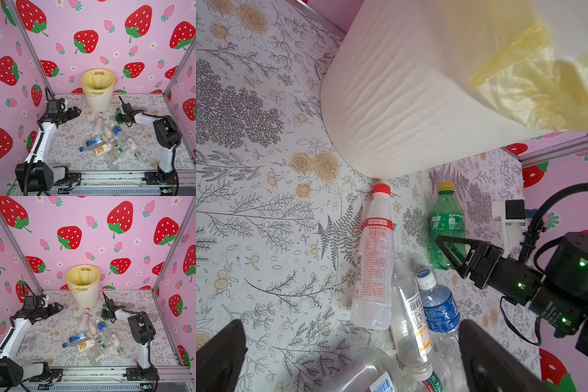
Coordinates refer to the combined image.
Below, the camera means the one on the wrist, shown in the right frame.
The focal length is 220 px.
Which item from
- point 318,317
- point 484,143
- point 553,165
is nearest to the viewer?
point 484,143

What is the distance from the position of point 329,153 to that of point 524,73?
25.8 centimetres

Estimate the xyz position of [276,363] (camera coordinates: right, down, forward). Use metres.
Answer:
(-0.142, 0.193, 0.241)

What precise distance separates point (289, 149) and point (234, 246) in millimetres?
142

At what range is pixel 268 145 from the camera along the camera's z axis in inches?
11.02

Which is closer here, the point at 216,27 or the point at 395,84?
the point at 395,84

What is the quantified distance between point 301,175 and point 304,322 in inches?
7.51

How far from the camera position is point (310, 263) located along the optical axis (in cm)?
29.1

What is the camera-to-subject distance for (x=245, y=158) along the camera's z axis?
257mm

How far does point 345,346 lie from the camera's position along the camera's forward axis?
0.306 metres

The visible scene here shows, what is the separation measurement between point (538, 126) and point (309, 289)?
0.297 meters

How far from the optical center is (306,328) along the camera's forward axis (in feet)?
0.894

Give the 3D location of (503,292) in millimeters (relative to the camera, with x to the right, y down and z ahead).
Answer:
(171, 145, 378)

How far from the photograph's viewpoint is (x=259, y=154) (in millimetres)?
269

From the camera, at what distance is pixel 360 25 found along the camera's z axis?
0.251m

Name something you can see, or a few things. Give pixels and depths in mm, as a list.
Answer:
- red-capped bottle (375, 258): 306 mm
- blue-label bottle (435, 305): 374 mm

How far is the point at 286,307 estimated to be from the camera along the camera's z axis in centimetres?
25.9

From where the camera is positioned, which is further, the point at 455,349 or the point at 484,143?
the point at 455,349
